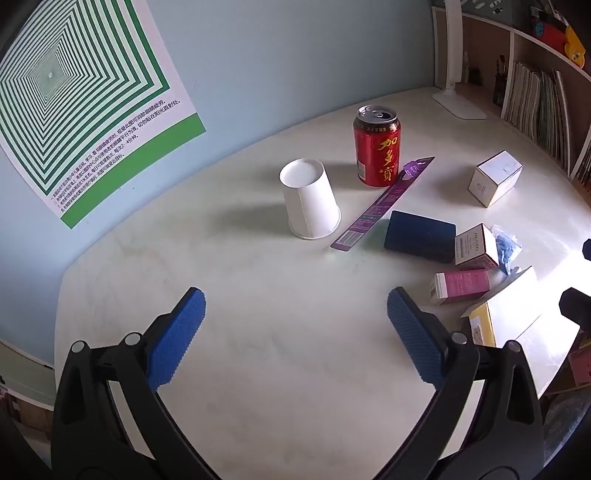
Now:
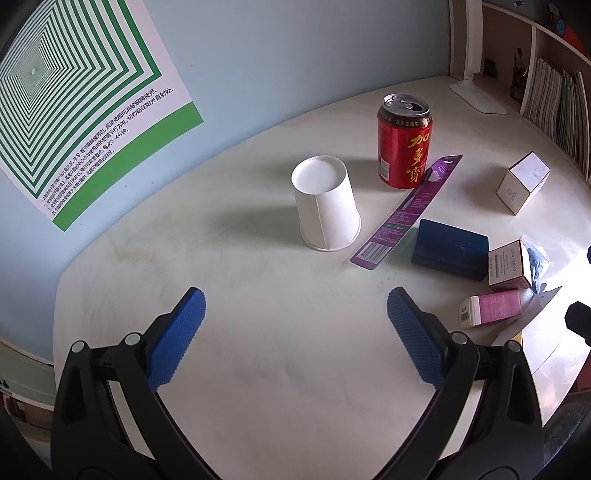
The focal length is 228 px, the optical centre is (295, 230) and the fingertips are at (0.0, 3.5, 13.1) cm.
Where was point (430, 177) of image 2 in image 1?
[403, 176]
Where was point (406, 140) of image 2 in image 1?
[377, 143]
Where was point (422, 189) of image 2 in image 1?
[395, 187]
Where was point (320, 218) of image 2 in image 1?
[303, 210]
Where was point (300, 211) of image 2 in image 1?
[288, 207]
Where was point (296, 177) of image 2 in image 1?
[283, 175]
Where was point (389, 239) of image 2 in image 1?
[363, 227]
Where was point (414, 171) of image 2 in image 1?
[387, 171]
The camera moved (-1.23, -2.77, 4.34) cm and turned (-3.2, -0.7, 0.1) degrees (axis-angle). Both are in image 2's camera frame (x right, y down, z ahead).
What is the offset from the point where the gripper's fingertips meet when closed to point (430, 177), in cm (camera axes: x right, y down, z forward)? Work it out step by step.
In image 1: (403, 176)
Lens distortion: too large to triangulate
Estimated depth: about 25.6 cm
Right of the camera: about 17.6 cm
Down from the camera: about -7.0 cm
From the fingertips = (right, down, depth) - fingertips = (17.6, -7.0, 25.6) - (0.0, 3.5, 13.1) = (17.6, -10.5, 12.5) cm
Between the fingers? no
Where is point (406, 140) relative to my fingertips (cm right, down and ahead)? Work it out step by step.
In image 1: (377, 143)
Lens distortion: too large to triangulate
Estimated depth: about 20.7 cm
Right of the camera: about 11.8 cm
Down from the camera: about -9.6 cm
From the fingertips = (right, down, depth) - fingertips = (11.8, -9.6, 20.7) - (0.0, 3.5, 13.1) = (11.8, -13.1, 7.6) cm
Between the fingers? no
